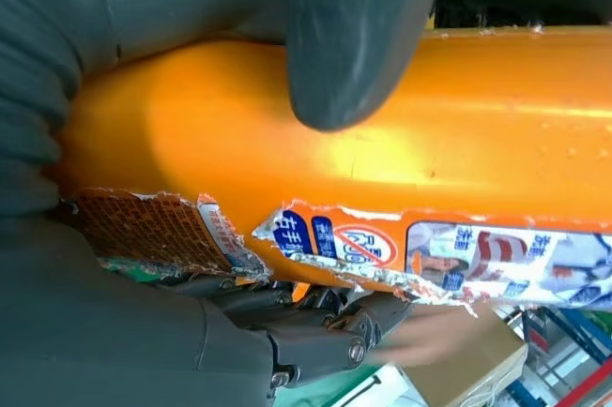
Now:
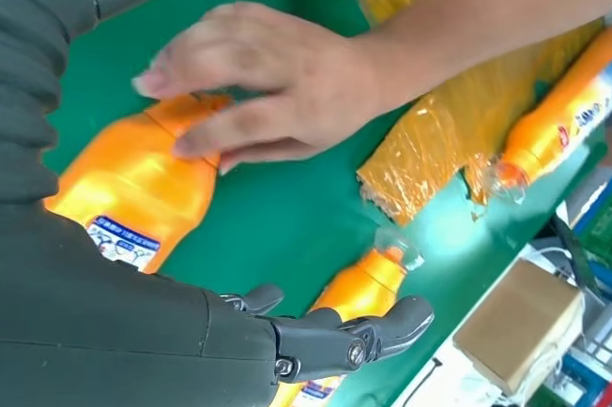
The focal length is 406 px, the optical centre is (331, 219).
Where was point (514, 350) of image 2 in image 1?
[450, 385]
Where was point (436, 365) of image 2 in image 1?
[375, 382]
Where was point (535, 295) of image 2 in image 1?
[483, 338]
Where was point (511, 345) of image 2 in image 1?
[448, 380]
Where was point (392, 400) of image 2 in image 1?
out of view
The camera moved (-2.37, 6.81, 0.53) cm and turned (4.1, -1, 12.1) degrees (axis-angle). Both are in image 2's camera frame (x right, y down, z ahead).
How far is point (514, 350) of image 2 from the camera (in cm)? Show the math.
In image 1: (450, 385)
Lens distortion: small
Without the rotation = (450, 385) rotated by (-4.1, 1, -12.1) degrees = (498, 390)
Disparity in y = 390 - 350 = 40 px
Pixels from centre = 390 - 219 = 171 px
Depth = (focal length · move down - pixels from centre · move ahead) / disparity = (406 · 6.81 - 171 · 0.53) / 40 = (2764.86 - 90.63) / 40 = 2674.23 / 40 = 66.9 cm
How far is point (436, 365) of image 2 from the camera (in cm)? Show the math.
In image 1: (375, 382)
Lens distortion: small
Without the rotation = (375, 382) rotated by (-4.1, 1, -12.1) degrees = (421, 403)
Disparity in y = 403 - 365 = 38 px
Pixels from centre = 403 - 219 = 184 px
Depth = (focal length · move down - pixels from centre · move ahead) / disparity = (406 · 6.81 - 184 · 0.53) / 38 = (2764.86 - 97.52) / 38 = 2667.34 / 38 = 70.2 cm
